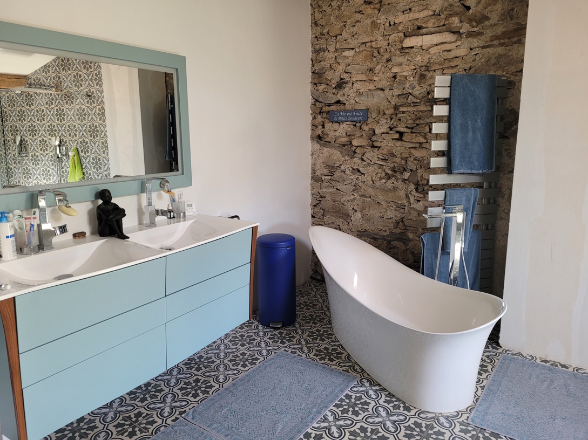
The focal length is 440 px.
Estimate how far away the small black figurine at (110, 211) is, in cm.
231.2
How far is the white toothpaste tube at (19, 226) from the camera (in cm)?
199.3
